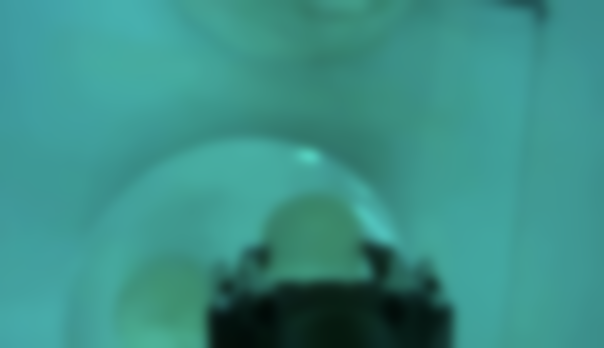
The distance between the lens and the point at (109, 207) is 25.3 cm.
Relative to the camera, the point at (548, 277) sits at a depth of 40.4 cm.
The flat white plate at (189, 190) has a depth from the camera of 27.8 cm.
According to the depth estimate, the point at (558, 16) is 40.4 cm from the camera.
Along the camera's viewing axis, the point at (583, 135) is 41.7 cm out.
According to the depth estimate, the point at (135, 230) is 26.6 cm from the camera.
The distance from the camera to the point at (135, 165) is 28.0 cm.
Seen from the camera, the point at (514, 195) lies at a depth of 38.9 cm.
